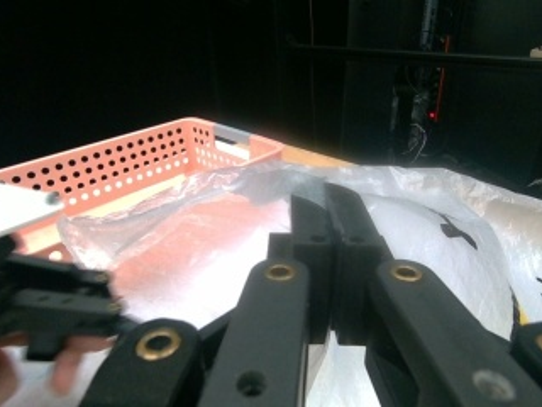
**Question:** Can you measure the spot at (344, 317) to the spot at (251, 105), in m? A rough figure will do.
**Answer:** 1.46 m

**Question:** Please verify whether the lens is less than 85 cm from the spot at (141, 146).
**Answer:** yes

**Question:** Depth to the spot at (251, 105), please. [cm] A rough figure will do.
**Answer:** 148 cm

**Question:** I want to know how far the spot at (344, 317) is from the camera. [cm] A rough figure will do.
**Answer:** 8 cm

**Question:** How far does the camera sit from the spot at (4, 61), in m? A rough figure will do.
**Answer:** 0.91 m

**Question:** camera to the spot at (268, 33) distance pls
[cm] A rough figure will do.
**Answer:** 133 cm

